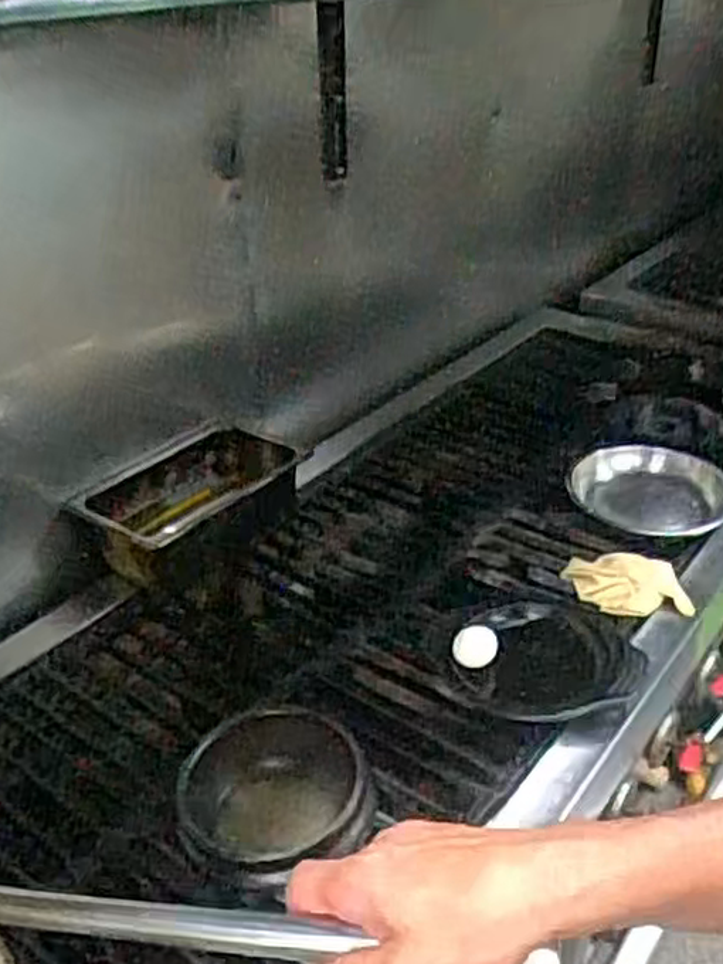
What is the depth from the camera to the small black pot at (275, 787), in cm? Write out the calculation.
Edges: (174, 796), (375, 796)
Real span across the view ≈ 16.9 cm
Apparent span = 375 - 174 = 201 px
Focal length ≈ 920 px
Distance from the camera = focal length · real span / apparent span = 920 · 16.9 / 201 = 77.4 cm
